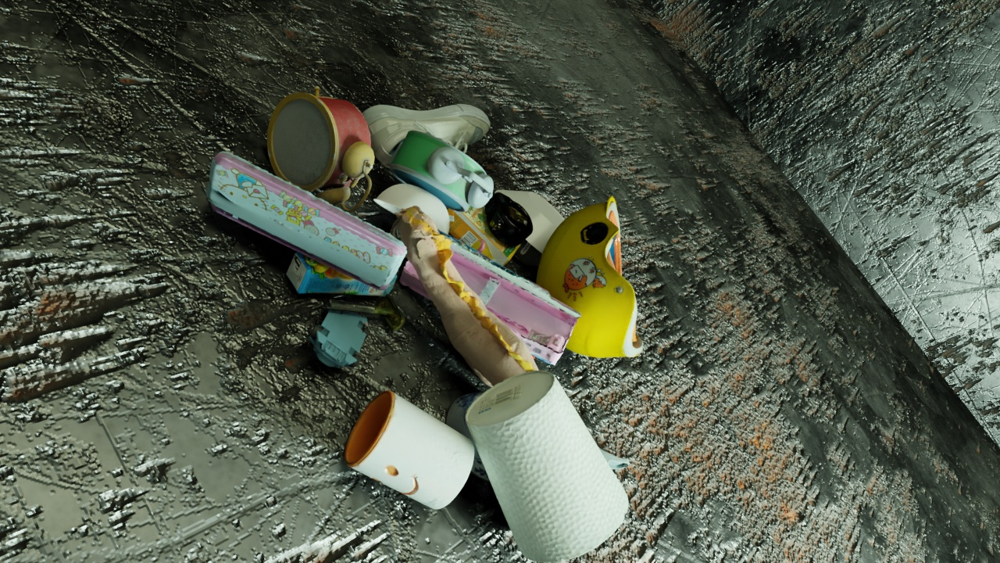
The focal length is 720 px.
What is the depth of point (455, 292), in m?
0.797
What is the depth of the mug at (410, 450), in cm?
72.4
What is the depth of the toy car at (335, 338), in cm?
78.3
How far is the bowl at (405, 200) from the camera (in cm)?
94.7
